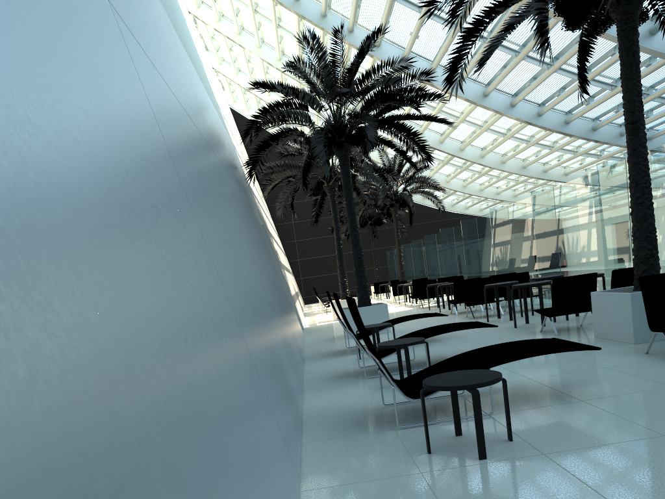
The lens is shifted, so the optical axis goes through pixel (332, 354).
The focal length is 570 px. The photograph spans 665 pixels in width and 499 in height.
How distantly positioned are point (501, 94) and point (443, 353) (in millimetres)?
13554

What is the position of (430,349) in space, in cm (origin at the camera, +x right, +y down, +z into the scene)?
(159, -8, 914)

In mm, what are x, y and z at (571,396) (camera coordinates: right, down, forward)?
(2150, 369, 5087)

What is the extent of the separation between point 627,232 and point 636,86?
3.12 metres

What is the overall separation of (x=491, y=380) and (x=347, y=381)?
368 cm

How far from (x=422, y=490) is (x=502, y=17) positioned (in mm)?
15101

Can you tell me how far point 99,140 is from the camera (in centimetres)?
205

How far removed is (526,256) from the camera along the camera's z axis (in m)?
14.5

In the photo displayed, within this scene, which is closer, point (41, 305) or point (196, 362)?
point (41, 305)

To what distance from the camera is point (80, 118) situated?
1907 millimetres

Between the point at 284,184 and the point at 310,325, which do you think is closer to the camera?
the point at 310,325

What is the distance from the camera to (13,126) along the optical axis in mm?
1333

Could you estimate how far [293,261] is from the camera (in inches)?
1467

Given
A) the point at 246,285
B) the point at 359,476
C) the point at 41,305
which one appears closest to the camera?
the point at 41,305

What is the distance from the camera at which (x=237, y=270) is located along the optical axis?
4.93m

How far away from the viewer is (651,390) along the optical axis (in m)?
4.91

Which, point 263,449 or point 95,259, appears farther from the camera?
point 263,449

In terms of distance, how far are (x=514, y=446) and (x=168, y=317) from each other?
9.13 feet

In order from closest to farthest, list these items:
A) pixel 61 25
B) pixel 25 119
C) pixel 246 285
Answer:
1. pixel 25 119
2. pixel 61 25
3. pixel 246 285

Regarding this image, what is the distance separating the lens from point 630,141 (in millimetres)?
7388

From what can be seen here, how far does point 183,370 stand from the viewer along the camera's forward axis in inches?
78.9

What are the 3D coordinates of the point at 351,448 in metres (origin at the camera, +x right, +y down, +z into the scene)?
(0.15, 0.74, 4.46)

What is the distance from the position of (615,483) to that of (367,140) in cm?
934
